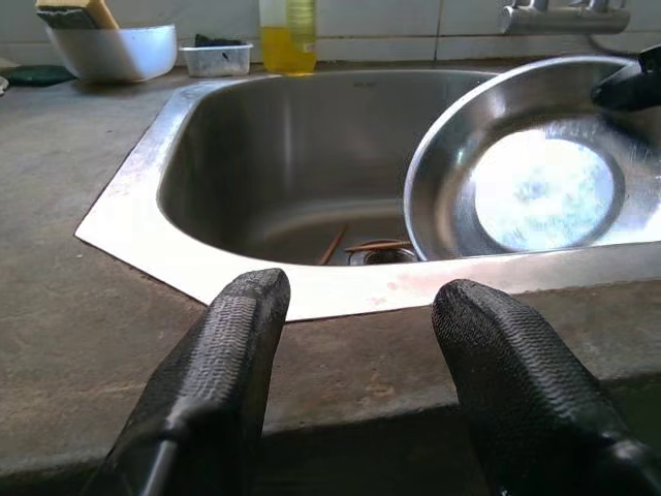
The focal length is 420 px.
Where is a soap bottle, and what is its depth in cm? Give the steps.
Pixel: (287, 21)
Opposite edges: (261, 37), (315, 37)
Size in pixels = 315 - 261 = 54 px
Actual size ≈ 6.8 cm
Depth = focal length · actual size / size in pixels = 420 · 6.8 / 54 = 52.9 cm
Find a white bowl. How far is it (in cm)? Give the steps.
Pixel: (136, 54)
Opposite edges: (111, 29), (112, 82)
Size in pixels = √((112 - 111)² + (82 - 29)²) = 53 px
Actual size ≈ 5.5 cm
Depth = focal length · actual size / size in pixels = 420 · 5.5 / 53 = 43.6 cm
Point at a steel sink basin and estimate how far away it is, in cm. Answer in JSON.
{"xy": [244, 180], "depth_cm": 51.1}
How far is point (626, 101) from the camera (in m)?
0.258
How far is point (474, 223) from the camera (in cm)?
29.3
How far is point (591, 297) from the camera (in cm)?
13.9
